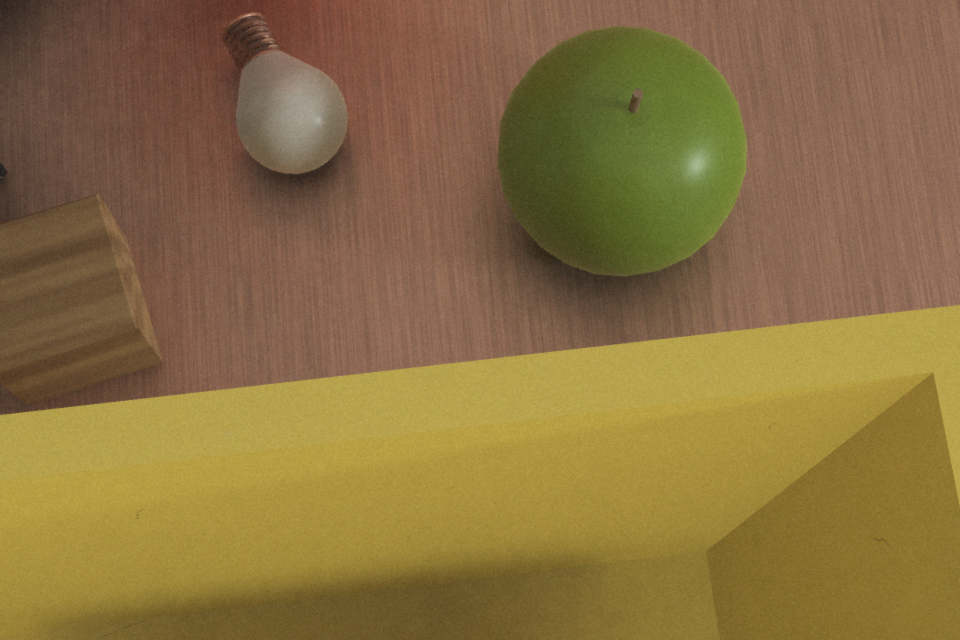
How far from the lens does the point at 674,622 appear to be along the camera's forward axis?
0.440 m

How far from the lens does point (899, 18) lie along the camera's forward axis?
48.9cm

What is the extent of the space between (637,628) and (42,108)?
22.7cm

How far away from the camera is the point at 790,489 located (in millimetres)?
334

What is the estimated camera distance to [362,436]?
0.758 feet

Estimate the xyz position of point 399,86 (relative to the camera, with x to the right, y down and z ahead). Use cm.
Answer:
(-2.4, -6.9, 48.1)

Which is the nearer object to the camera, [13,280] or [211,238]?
[13,280]

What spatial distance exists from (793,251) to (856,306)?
24 millimetres

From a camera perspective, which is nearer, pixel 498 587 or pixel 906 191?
pixel 498 587

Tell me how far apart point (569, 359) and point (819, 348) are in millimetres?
36

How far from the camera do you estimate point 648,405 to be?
0.764 ft

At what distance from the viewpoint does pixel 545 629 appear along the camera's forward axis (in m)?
0.438

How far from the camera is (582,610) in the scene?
1.443 ft

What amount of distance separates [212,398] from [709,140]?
21.7cm

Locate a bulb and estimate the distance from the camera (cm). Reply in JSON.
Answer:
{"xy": [282, 101], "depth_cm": 44.6}

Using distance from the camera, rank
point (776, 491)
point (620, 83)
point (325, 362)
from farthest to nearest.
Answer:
1. point (325, 362)
2. point (620, 83)
3. point (776, 491)

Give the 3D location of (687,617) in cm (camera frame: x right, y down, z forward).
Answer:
(5.6, 8.0, 44.0)

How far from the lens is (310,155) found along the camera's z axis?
452mm
